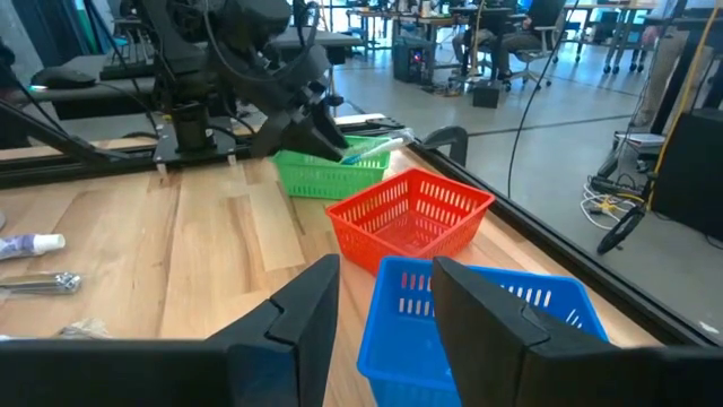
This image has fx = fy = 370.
Should the TCP slide left or right to align with the blue basket at (402, 365)? Return JSON.
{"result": "right"}

Am I closer to the tube at (24, 244) or to the green basket at (314, 176)? Return JSON.
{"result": "green basket"}

What forward distance along the gripper's pointing direction separates the fingertips from the blue basket at (402, 365) in inches? Return JSON.
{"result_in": 4.7}

